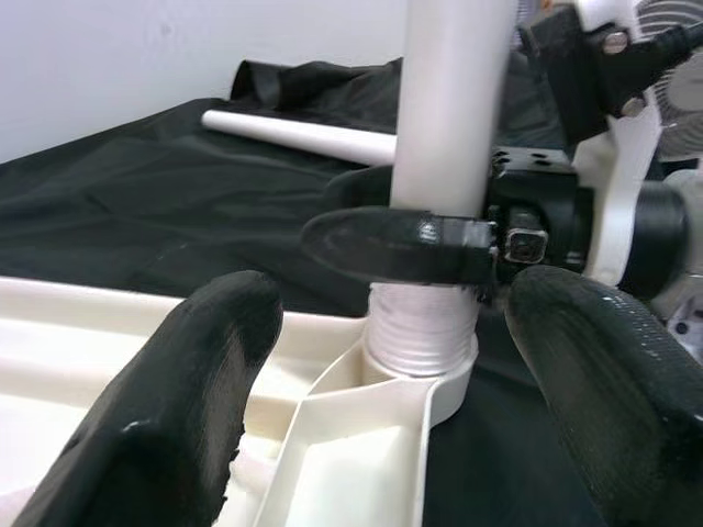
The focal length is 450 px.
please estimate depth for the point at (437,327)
0.179 m or so.
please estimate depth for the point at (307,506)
0.162 m or so.
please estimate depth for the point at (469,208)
0.167 m or so.
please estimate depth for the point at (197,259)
0.324 m or so.
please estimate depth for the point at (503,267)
0.158 m or so.
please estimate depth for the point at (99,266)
0.316 m or so.
